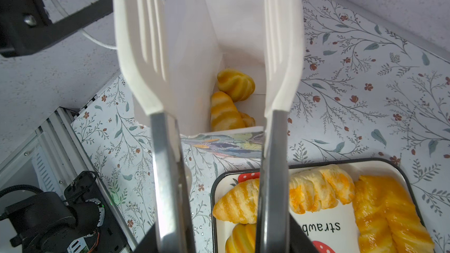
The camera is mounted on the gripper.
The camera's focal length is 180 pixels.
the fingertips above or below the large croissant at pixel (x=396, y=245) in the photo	above
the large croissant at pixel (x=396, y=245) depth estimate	0.28 m
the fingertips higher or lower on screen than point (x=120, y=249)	higher
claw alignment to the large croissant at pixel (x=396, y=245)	0.27 m to the right and 0.22 m down
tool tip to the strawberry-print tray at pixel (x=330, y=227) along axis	0.13 m
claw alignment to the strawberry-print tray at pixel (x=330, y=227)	0.19 m to the right and 0.24 m down
